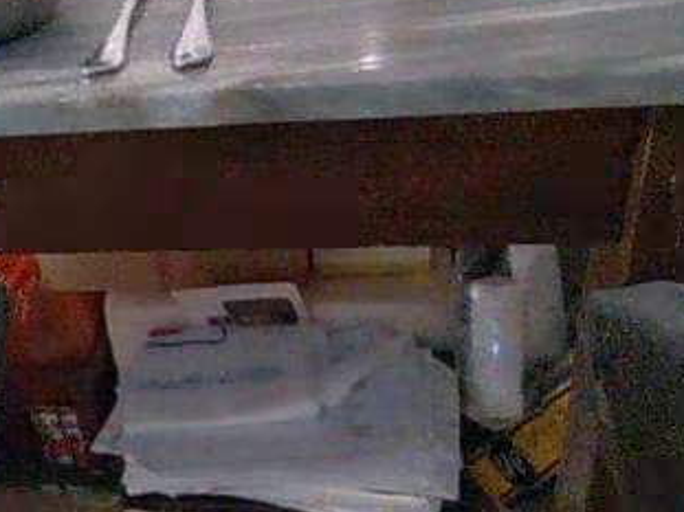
The distance from the camera to pixel (16, 20) comes out to four hundred nineteen millimetres.
Seen from the camera, pixel (489, 36) lies at a depth of three hundred ninety-five millimetres.
The estimated depth of pixel (106, 185) from the camera is three hundred ninety-three millimetres.
